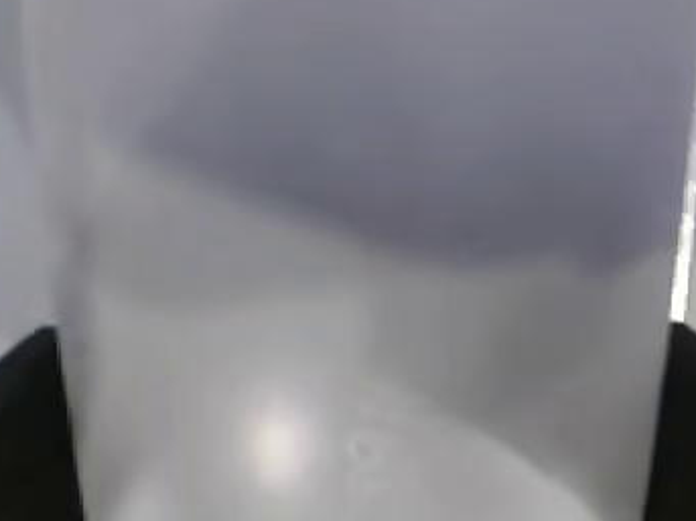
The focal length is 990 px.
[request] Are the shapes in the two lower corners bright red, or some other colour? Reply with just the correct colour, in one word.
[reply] Black
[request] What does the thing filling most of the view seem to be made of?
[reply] It looks like smooth, slightly shiny plastic, though the blur makes it hard to be sure.
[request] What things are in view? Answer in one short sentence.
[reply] A blurry, pale grey, shiny object fills most of the view, with a dark gripper tip in each lower corner.
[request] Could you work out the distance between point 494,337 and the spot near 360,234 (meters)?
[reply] 0.018 m
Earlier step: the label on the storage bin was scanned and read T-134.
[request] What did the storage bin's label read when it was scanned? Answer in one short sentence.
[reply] The storage bin's label read T-134.
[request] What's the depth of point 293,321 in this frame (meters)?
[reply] 0.097 m
